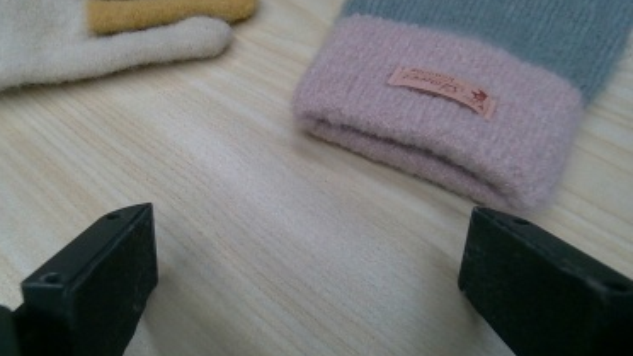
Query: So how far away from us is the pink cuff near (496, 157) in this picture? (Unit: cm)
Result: 9.9 centimetres
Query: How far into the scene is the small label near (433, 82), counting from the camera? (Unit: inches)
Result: 4.4 inches
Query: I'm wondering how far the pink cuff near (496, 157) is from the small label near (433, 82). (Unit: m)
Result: 0.030 metres
